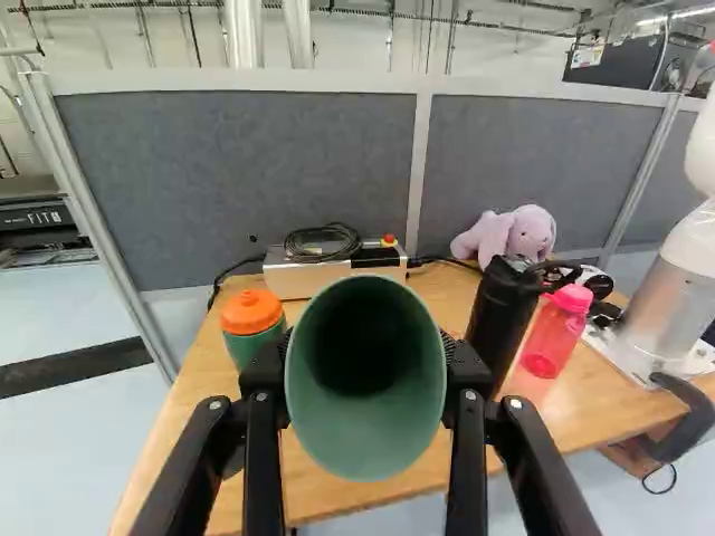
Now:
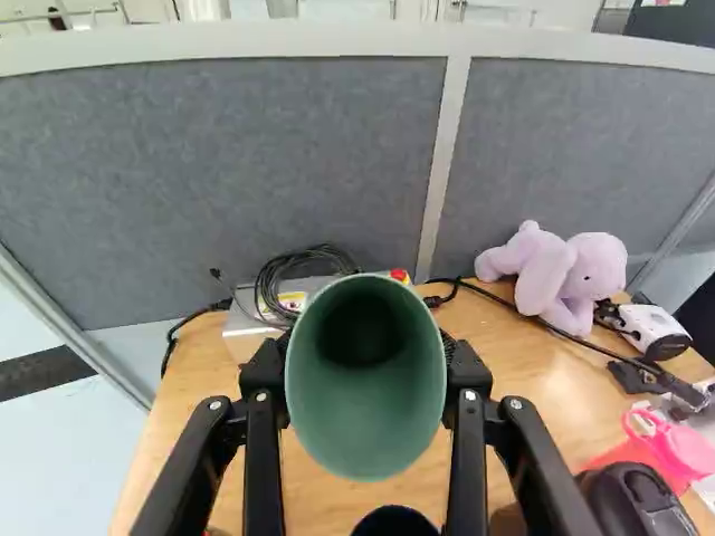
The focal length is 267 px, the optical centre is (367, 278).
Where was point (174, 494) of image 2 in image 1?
on the gripper
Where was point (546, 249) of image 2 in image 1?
[494, 221]
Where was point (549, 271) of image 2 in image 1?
[497, 232]
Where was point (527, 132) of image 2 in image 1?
[477, 144]
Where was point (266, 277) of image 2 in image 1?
[292, 240]
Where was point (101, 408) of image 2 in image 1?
[118, 398]
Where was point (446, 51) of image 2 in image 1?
[415, 90]
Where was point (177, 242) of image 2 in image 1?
[228, 217]
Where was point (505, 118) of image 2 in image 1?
[460, 135]
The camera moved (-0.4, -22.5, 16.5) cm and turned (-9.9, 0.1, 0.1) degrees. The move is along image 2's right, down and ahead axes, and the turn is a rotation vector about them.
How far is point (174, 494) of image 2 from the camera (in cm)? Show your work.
In image 1: it moves with the camera, so can't triangulate
Depth by eye ≈ 8.4 cm
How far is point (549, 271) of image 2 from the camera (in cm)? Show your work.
In image 1: (497, 232)
Lens distortion: small
With the camera's turn undone = (497, 232) rotated by (9.9, -0.1, -0.1) degrees = (502, 182)
Parallax in y = 182 - 271 = -89 px
Pixels from centre = 182 - 278 = -96 px
Depth = (focal length × move down - pixels from centre × move ahead) / parallax = (267 × (-22.5) - (-96) × 16.5) / (-89) = (-6007.5 - (-1584)) / (-89) = -4423.5 / (-89) = 49.7 cm
